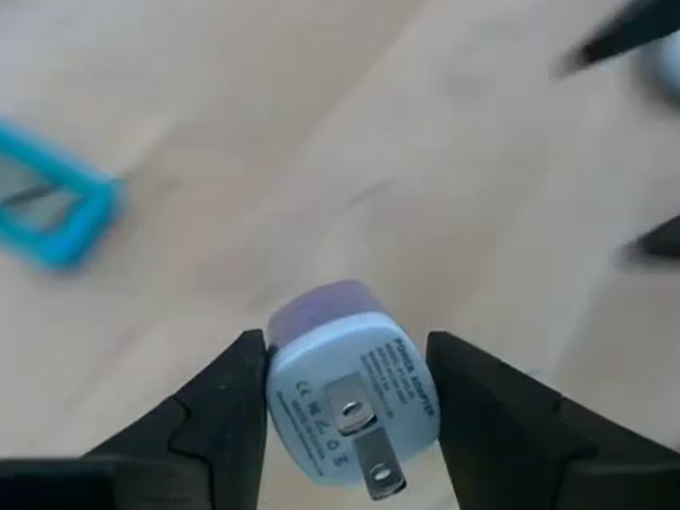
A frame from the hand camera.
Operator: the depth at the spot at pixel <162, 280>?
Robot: Depth: 0.186 meters.
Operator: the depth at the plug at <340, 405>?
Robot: Depth: 0.091 meters.
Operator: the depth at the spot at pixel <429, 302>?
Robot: Depth: 0.210 meters.
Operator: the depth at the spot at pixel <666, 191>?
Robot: Depth: 0.259 meters.
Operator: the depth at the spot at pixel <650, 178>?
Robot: Depth: 0.260 meters.
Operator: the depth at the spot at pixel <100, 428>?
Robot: Depth: 0.165 meters.
